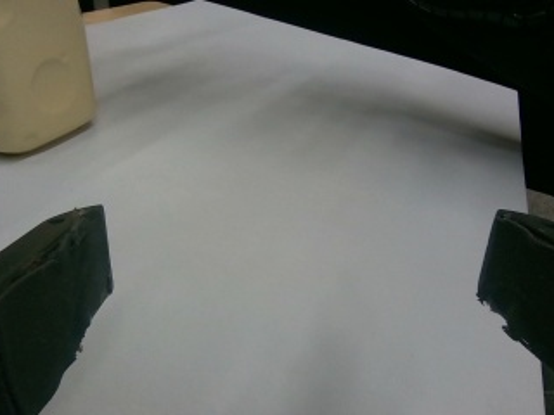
[request] How far apart, point to point, are the spot at 248,377 and the spot at 26,338?
1: 108 mm
2: 23 mm
3: 64 mm
4: 38 mm
[reply] 1
[request] quick q: the spot at 248,377 farther from cam than the spot at 179,25?
1: Yes
2: No
[reply] 2
[request] Depth comparison between the spot at 203,315 and the spot at 314,191: which is farther?
1: the spot at 314,191
2: the spot at 203,315
[reply] 1
[request] Check: the spot at 26,338 nearer than 100 mm to camera?
1: Yes
2: No
[reply] 1
